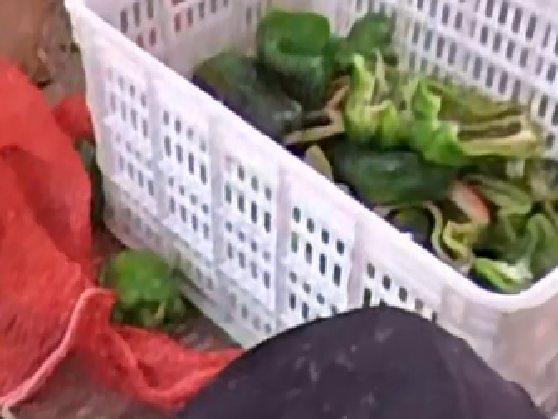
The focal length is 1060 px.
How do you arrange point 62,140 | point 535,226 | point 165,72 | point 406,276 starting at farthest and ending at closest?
point 62,140, point 535,226, point 165,72, point 406,276

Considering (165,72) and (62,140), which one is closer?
(165,72)

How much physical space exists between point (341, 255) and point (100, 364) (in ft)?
0.908

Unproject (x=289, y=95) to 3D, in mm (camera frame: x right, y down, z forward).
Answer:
(10, -114, 1081)

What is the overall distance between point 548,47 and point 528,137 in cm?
8.7

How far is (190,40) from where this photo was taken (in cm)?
111.1

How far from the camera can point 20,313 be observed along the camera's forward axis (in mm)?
968

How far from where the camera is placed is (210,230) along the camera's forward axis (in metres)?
0.962

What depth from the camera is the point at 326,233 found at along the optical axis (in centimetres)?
81.5

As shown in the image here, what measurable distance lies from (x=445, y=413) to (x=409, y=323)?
0.175 ft

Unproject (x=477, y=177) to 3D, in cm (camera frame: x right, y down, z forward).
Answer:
(18.2, -2.9, 99.8)

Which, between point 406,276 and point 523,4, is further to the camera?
point 523,4

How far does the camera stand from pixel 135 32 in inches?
40.71

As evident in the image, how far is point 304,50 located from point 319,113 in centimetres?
6.8

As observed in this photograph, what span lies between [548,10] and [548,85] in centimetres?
7.7

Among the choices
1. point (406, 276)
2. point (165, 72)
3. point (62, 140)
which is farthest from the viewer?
point (62, 140)

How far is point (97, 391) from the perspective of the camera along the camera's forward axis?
0.966 metres

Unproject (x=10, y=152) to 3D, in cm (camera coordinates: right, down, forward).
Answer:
(-27.0, -5.8, 105.9)

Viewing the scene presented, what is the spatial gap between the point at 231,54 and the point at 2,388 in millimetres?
429

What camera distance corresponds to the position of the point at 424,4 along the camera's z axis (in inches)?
42.58

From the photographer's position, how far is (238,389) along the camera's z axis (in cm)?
64.9

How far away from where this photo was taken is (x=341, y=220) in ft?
2.552
